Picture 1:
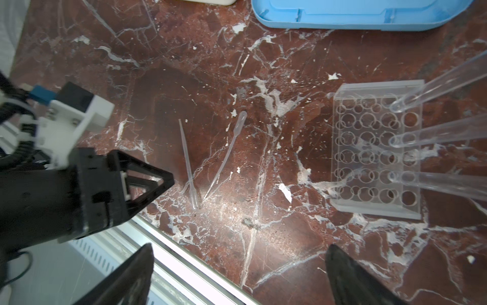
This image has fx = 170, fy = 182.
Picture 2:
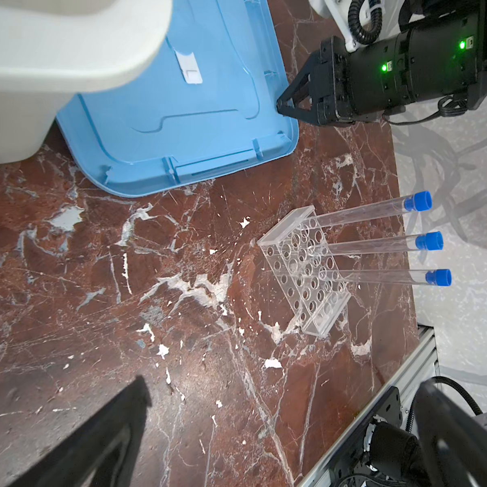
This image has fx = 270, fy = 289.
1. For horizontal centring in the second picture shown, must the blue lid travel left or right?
Right
